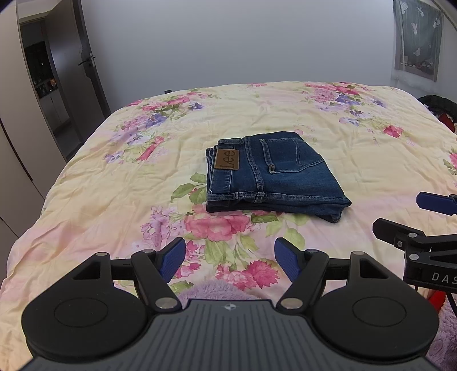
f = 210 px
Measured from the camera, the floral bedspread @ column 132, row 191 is 463 millimetres away.
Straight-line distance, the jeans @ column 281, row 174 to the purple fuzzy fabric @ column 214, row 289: 243 millimetres.
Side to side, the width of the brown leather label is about 51 millimetres.
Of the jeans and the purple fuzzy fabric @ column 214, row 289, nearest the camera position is the purple fuzzy fabric.
